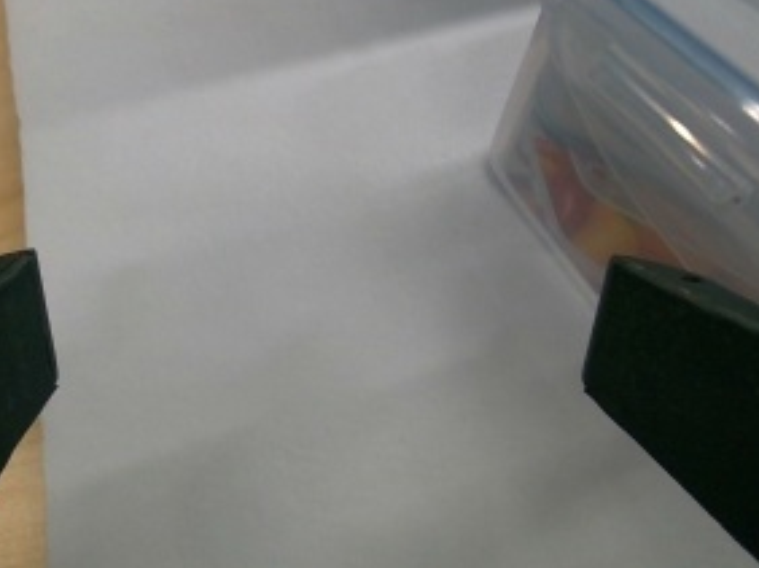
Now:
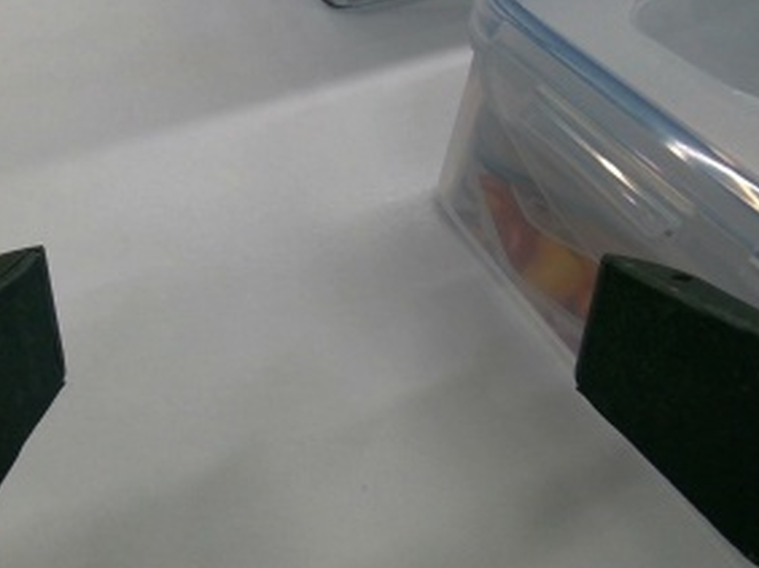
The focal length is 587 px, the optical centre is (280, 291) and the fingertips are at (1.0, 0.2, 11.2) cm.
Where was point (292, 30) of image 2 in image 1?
out of view
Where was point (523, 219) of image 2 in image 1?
[579, 184]
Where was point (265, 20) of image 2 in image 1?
out of view
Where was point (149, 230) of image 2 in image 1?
[196, 182]
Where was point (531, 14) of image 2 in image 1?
out of view
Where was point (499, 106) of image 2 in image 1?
[565, 66]
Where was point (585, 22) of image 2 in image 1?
out of view
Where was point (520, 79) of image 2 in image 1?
[592, 37]
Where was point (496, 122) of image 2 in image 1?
[560, 83]
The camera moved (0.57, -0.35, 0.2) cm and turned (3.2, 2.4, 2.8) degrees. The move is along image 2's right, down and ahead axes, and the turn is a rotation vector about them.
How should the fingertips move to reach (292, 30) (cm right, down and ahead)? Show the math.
In image 1: out of view, so can't triangulate
Depth: about 22.8 cm
Right of the camera = (x - centre x) * depth / focal length = (292 - 280) * 22.8 / 587 = 0.5 cm
Down from the camera = (y - centre y) * depth / focal length = (30 - 291) * 22.8 / 587 = -10.1 cm
From the fingertips = (right, down, depth) - fingertips = (0.5, -10.1, 22.8) - (1.0, 0.2, 11.2) = (-0.5, -10.3, 11.6) cm
Would the fingertips close on that exact spot? no
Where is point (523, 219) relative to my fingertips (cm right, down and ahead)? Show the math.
In image 1: (579, 184)
Lens distortion: small
Without the rotation = (579, 184) rotated by (-3.2, -2.4, -2.8) degrees = (542, 206)
Disparity in x = 542 - 523 = 19 px
Pixels from centre = 542 - 280 = 262 px
Depth = (focal length * move right - pixels from centre * move ahead) / disparity = (587 * 0.57 - 262 * 0.2) / 19 = (334.59 - 52.4) / 19 = 282.19 / 19 = 14.9 cm
Right of the camera = (x - centre x) * depth / focal length = (523 - 280) * 14.9 / 587 = 6.2 cm
Down from the camera = (y - centre y) * depth / focal length = (219 - 291) * 14.9 / 587 = -1.8 cm
From the fingertips = (right, down, depth) - fingertips = (6.2, -1.8, 14.9) - (1.0, 0.2, 11.2) = (5.2, -2.0, 3.7) cm
Would the fingertips close on that exact spot? no
